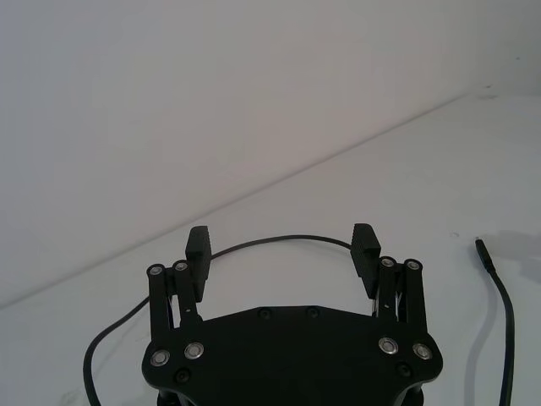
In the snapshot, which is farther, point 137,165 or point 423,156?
point 423,156

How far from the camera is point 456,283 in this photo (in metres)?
0.292

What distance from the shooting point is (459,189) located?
1.395 ft

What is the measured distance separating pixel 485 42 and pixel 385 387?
87.7 centimetres

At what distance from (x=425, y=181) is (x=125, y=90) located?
395 millimetres

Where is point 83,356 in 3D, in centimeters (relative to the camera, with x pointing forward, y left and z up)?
(30.5, 17.3, -14.1)

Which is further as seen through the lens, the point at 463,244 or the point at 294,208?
the point at 294,208

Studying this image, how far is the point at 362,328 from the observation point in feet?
0.346

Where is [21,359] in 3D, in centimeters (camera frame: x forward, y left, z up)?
(31.2, 23.5, -14.6)

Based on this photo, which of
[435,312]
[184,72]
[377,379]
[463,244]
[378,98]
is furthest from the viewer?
[378,98]

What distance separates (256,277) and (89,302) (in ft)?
0.631

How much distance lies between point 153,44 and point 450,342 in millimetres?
403

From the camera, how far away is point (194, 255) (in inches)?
6.10

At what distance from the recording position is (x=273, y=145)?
50.4 cm

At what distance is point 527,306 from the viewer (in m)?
0.264

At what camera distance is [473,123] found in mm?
613

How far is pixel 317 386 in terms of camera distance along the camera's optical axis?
9.0 centimetres
